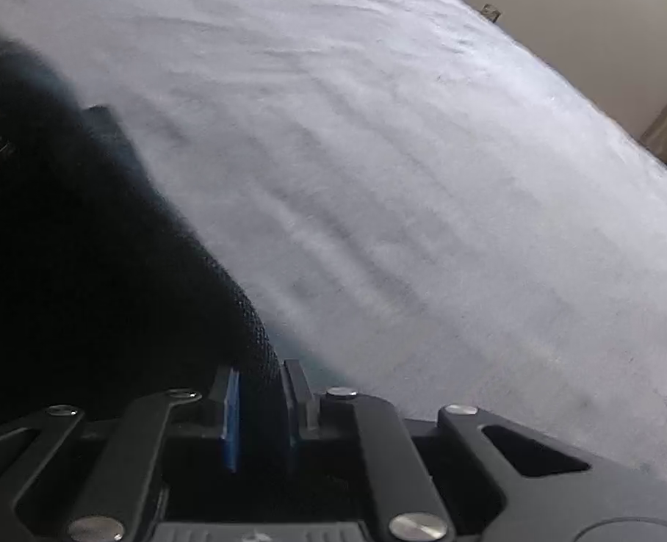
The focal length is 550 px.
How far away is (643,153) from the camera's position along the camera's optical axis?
1230mm

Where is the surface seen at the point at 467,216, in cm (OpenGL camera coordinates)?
(13.7, 5.4, -54.4)

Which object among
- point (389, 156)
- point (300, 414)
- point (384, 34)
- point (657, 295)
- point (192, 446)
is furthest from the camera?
point (384, 34)

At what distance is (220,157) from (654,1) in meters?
2.210

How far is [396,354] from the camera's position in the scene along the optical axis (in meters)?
0.371

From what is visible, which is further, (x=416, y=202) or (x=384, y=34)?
(x=384, y=34)

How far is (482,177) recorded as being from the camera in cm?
62.6

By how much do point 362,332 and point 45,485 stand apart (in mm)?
313

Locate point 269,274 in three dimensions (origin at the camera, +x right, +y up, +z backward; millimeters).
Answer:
(-42, -2, -365)

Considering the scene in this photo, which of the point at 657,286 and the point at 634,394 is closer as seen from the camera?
the point at 634,394

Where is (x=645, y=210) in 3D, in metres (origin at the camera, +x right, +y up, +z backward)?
(0.585, 0.102, -0.894)

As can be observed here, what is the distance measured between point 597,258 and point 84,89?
1.985 ft

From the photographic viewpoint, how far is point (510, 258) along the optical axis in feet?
1.732

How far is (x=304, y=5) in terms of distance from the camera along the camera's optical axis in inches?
30.16

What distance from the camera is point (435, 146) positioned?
61.9cm

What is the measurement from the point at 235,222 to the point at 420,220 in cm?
18.6

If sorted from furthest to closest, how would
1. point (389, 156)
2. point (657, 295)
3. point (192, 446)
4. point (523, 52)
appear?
point (523, 52), point (657, 295), point (389, 156), point (192, 446)

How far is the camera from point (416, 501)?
65 mm

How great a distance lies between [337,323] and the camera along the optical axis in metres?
0.364

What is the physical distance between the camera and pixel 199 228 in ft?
1.185

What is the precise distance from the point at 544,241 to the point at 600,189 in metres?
0.331

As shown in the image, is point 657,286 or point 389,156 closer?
point 389,156

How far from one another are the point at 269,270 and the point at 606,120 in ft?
3.983
